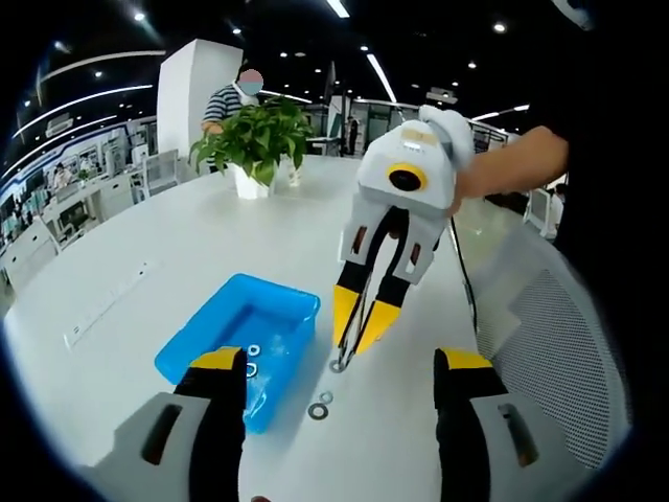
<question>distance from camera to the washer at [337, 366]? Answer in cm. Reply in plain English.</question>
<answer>Its depth is about 22.3 cm.</answer>
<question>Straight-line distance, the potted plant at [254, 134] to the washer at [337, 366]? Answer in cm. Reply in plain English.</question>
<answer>Looks like 56.9 cm.</answer>
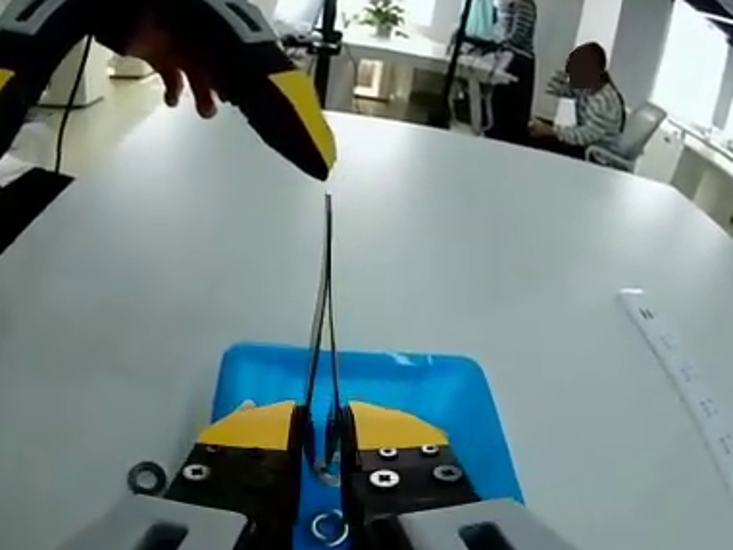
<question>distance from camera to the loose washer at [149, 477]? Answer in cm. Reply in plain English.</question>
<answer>Its depth is about 15.7 cm.</answer>
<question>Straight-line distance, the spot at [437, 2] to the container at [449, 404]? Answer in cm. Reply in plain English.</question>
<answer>Looks like 423.6 cm.</answer>
